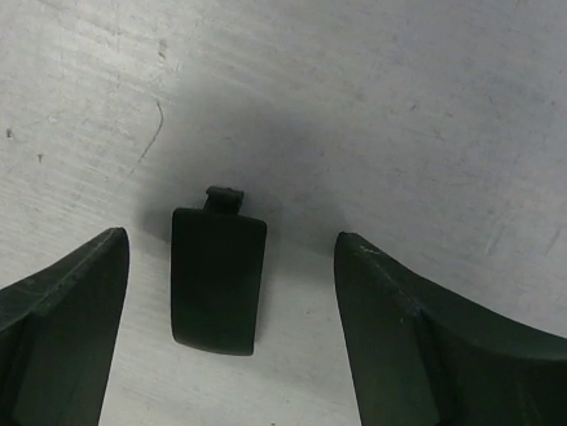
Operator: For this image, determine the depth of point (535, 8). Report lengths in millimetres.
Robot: 117
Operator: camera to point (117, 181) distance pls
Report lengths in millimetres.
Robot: 150
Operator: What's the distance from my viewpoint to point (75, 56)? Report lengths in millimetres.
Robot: 131
